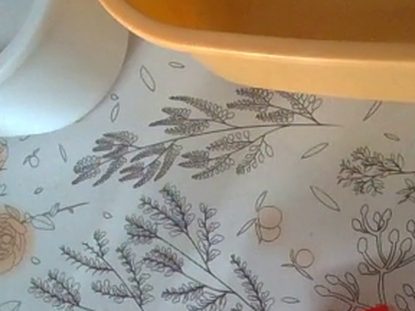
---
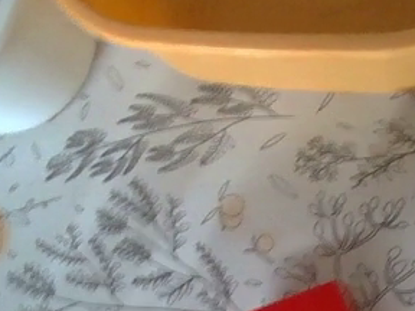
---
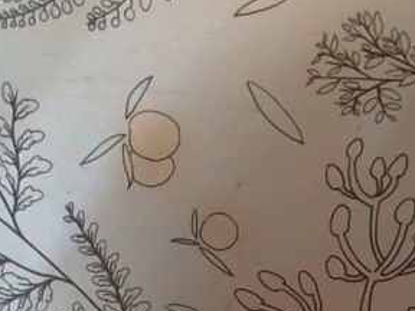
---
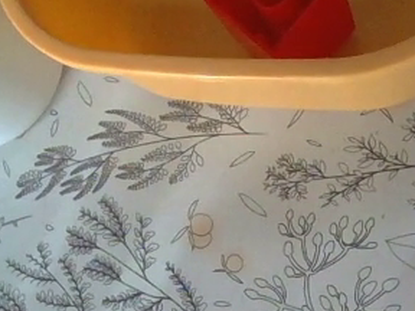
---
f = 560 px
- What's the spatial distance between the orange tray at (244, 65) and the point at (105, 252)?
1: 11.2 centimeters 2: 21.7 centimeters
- 1
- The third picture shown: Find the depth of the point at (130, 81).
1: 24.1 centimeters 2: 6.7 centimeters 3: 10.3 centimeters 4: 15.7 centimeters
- 3
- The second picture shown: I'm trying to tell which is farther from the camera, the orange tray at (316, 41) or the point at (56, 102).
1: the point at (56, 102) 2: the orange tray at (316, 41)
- 1
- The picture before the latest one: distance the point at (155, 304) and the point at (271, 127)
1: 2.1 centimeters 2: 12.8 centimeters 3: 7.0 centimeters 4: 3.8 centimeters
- 4
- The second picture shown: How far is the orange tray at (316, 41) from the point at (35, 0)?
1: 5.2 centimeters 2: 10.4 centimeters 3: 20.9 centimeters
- 2
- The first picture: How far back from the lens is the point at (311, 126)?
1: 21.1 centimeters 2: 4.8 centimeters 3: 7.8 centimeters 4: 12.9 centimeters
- 1
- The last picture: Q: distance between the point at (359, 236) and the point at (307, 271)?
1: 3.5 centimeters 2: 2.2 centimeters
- 2
